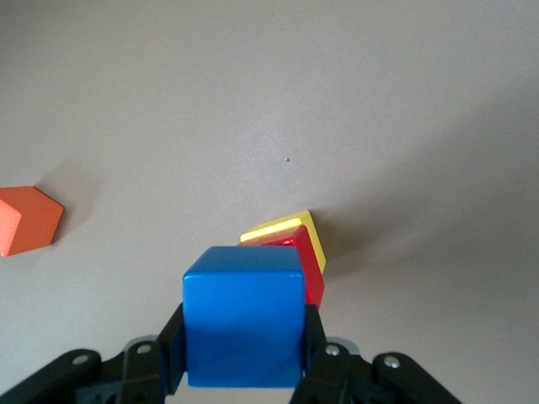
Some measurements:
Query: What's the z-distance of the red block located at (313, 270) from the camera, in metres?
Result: ~0.213 m.
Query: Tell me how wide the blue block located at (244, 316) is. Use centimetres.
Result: ~4.8 cm.
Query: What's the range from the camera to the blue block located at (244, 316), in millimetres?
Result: ~128 mm.
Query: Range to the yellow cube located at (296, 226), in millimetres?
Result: ~232 mm.
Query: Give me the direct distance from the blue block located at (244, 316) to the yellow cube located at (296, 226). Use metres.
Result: ~0.111 m.
